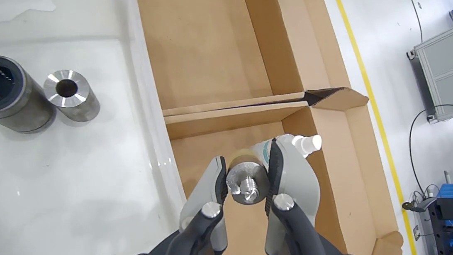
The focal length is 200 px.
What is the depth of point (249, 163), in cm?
11.3
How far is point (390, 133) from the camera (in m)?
1.793
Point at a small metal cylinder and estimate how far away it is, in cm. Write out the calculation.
Position in the image: (67, 90)
Opposite edges: (60, 110), (85, 79)
Span in pixels = √((85 − 60)² + (110 − 79)²) = 40 px
Physical span ≈ 3.8 cm
Depth = focal length × physical span ÷ span in pixels = 200 × 3.8 ÷ 40 = 19.0 cm
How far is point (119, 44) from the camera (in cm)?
25.2
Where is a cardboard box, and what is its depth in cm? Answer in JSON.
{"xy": [239, 32], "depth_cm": 34.0}
